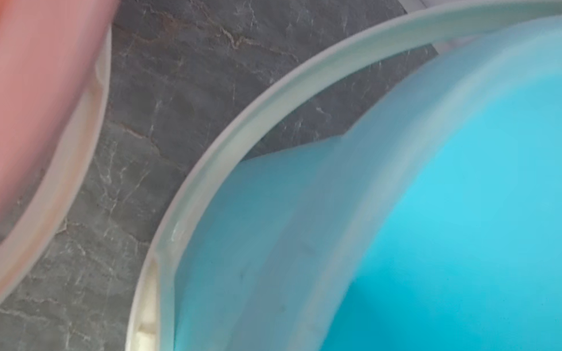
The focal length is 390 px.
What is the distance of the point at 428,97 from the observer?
7.3 cm

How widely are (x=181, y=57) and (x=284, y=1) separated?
92mm

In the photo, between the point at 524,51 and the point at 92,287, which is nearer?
the point at 524,51

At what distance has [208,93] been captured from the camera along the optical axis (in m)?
0.266

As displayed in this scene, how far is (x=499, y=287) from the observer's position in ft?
0.542

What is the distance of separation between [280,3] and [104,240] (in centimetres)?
20.1

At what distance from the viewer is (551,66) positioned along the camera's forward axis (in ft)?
0.266

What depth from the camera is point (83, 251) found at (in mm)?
215

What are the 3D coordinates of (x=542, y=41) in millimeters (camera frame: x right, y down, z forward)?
(46, -22, 81)

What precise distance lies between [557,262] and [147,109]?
216 millimetres

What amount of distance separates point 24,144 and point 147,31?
0.706 ft

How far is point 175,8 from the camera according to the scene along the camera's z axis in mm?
260

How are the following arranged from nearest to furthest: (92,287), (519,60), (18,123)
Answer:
(18,123) < (519,60) < (92,287)

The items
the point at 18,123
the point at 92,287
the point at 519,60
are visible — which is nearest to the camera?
the point at 18,123

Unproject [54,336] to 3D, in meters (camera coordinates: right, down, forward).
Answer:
(-0.133, 0.089, 0.202)

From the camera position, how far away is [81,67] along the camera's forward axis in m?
0.061

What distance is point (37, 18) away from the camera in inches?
2.22

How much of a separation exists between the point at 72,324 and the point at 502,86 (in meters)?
0.230

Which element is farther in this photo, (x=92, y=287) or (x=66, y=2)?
(x=92, y=287)

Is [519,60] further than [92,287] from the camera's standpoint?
No

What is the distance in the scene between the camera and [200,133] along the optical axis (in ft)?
0.854

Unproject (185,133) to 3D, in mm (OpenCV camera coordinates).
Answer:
(-64, -25, 255)

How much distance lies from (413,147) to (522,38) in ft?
0.096
